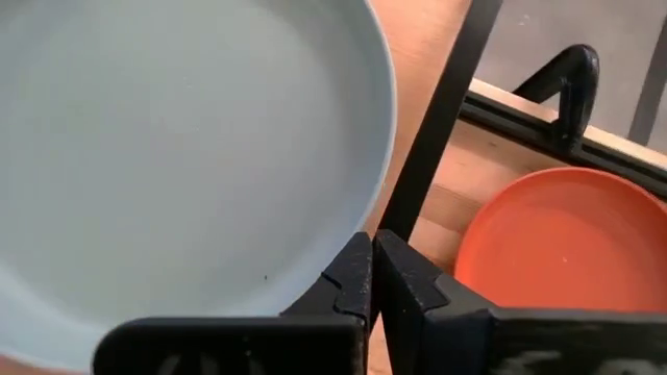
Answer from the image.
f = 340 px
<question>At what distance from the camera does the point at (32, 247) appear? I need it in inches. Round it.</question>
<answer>6 in</answer>
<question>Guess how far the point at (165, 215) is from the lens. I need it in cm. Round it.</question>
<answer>15 cm</answer>
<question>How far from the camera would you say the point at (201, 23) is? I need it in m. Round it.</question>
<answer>0.16 m</answer>
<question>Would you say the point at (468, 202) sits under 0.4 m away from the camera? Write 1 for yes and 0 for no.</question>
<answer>1</answer>
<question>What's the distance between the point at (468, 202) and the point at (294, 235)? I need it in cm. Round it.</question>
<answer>20 cm</answer>
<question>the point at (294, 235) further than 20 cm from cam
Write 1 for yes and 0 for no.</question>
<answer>0</answer>
